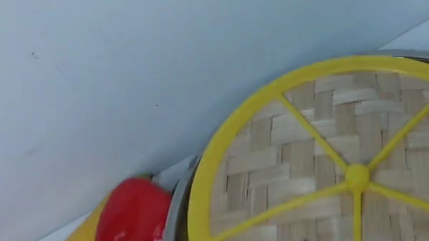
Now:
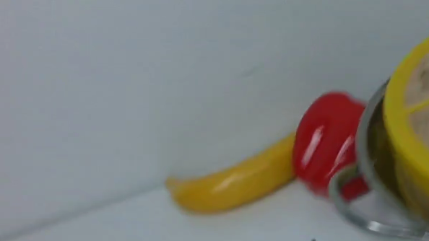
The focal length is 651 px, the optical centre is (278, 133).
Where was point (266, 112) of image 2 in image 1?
[59, 179]
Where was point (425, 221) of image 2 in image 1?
out of view
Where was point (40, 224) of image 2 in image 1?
out of view
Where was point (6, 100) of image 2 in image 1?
out of view
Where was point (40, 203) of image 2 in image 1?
out of view
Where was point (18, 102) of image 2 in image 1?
out of view
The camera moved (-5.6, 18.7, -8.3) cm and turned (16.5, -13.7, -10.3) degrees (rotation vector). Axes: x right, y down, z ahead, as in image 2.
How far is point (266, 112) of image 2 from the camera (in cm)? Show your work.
Same point in image 1: (59, 179)
Lens distortion: small
Without the rotation = (59, 179) rotated by (-16.5, 13.7, 10.3) degrees = (194, 342)
Parallax in y = 342 - 112 = 230 px
Pixels from centre = 342 - 133 = 209 px
Depth = (focal length * move down - pixels from centre * move ahead) / parallax = (651 * 18.7 - 209 * (-8.3)) / 230 = (12173.7 - (-1734.7)) / 230 = 13908.4 / 230 = 60.5 cm
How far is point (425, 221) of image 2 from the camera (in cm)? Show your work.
Same point in image 1: out of view, so can't triangulate
Depth: about 40.0 cm
